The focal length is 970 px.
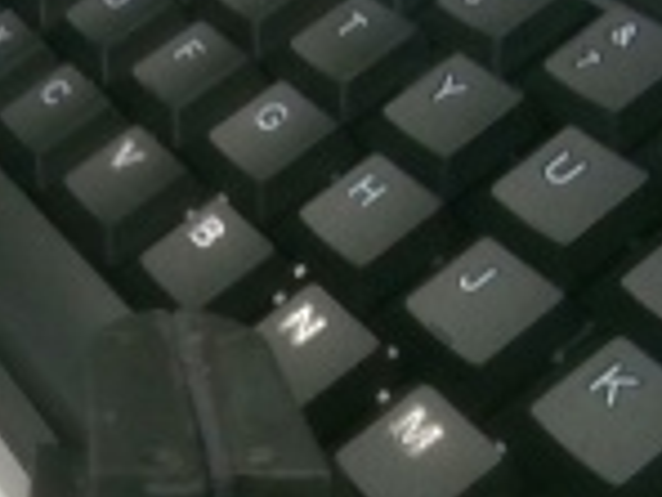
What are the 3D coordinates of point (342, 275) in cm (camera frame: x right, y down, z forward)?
(0.1, 0.4, 12.8)

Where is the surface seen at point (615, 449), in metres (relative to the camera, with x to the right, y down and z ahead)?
(0.029, 0.022, 0.112)

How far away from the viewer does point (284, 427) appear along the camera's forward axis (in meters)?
0.08

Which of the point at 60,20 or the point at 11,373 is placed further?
the point at 60,20

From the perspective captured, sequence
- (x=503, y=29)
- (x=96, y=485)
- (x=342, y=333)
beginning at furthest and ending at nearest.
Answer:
(x=503, y=29) > (x=342, y=333) > (x=96, y=485)

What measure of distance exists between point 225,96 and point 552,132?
0.147 ft

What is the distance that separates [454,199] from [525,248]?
0.039 ft

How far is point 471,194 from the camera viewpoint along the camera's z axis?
0.447ft

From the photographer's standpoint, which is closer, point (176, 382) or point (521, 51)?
point (176, 382)

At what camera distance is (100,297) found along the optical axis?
127 mm

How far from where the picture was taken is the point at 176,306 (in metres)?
0.13

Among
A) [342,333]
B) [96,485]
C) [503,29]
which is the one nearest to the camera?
[96,485]

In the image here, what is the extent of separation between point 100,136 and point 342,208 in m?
0.04

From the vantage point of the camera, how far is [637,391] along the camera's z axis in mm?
116

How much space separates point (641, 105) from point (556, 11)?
0.066 feet

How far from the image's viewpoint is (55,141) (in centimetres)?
14.3

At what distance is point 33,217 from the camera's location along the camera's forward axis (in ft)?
0.44

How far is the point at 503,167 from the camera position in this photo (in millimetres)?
139

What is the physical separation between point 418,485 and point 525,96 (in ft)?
0.19

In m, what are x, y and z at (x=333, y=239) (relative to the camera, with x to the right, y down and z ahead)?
(0.000, -0.001, 0.129)

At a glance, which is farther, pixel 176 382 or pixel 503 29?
pixel 503 29

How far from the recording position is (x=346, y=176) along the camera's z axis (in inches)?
5.31

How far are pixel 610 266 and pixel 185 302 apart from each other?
5.1 cm
